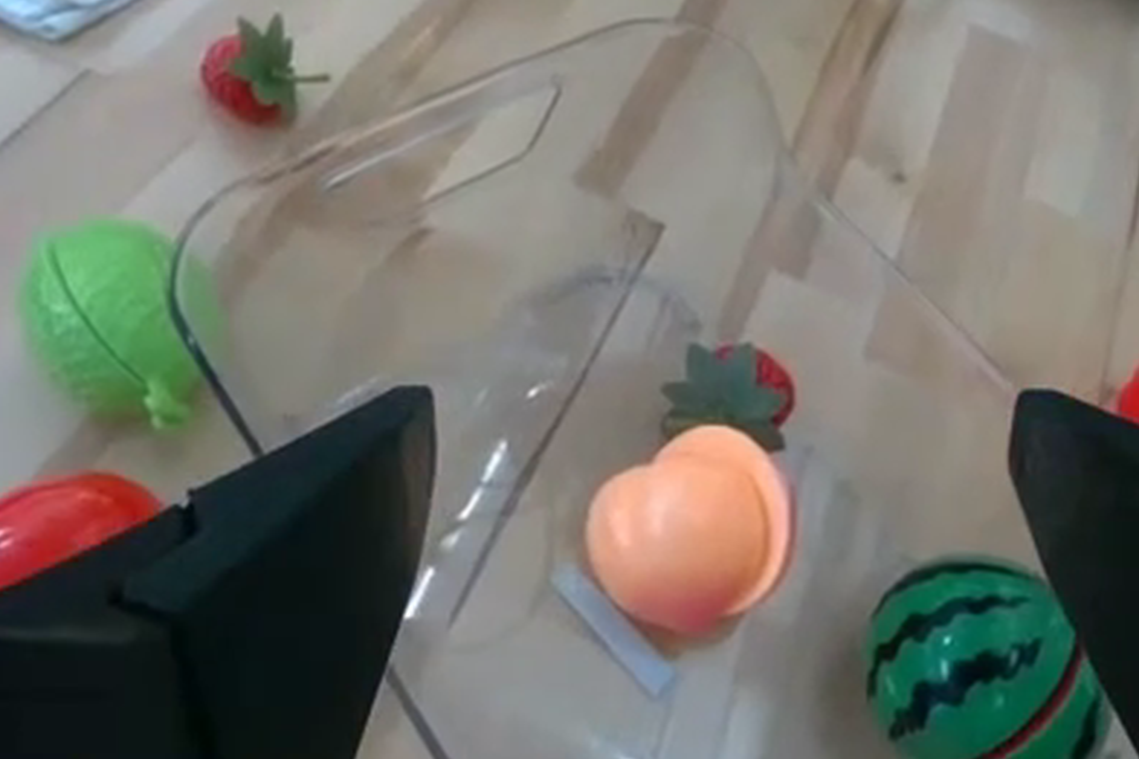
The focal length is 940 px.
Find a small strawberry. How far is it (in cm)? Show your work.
Location: (728, 383)
Opposite edges: (674, 382), (791, 402)
Apparent size = √((791 − 674)² + (402 − 382)²) = 119 px
Actual size ≈ 3.7 cm
Depth = focal length × actual size / apparent size = 940 × 3.7 / 119 = 29.2 cm
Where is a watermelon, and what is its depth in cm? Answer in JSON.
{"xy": [981, 659], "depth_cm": 23.1}
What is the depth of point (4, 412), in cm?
28.4
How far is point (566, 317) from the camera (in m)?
0.337
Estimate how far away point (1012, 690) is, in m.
0.226
